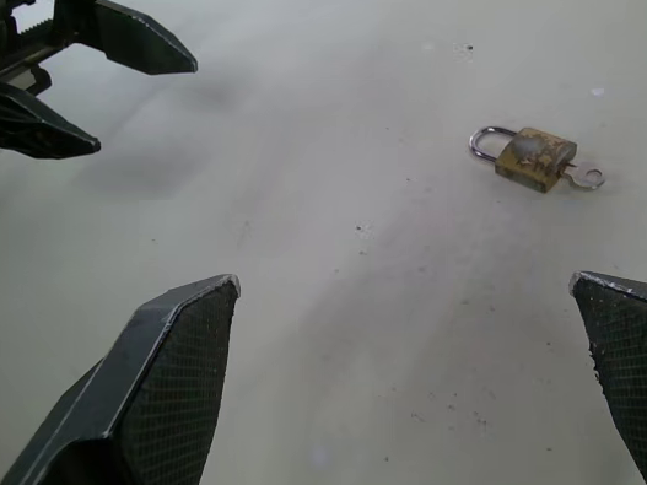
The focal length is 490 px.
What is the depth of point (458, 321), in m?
0.170
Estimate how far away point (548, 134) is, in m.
0.195
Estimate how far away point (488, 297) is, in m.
0.172
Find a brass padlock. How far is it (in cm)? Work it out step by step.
Position in the image: (537, 157)
Edge pixels: (472, 135), (601, 184)
Span in pixels = √((601 − 472)² + (184 − 135)²) = 138 px
True span ≈ 5.9 cm
Depth = focal length × true span ÷ span in pixels = 490 × 5.9 ÷ 138 = 20.9 cm
